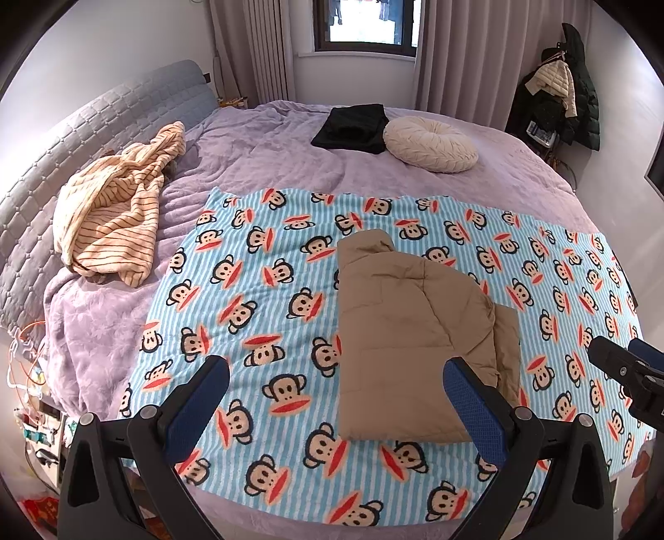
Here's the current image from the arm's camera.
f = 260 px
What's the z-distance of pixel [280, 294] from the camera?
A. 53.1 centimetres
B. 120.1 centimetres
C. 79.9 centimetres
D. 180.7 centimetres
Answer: A. 53.1 centimetres
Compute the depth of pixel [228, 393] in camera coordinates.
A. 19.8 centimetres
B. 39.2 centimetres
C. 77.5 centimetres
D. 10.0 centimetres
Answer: B. 39.2 centimetres
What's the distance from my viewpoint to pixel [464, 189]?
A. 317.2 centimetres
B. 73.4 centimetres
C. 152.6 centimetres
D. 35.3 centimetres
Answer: B. 73.4 centimetres
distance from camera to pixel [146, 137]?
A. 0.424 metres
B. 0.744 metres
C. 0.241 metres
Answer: B. 0.744 metres
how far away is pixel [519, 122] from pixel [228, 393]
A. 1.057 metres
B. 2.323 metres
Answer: B. 2.323 metres
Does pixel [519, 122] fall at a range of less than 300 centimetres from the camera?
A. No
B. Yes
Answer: B. Yes
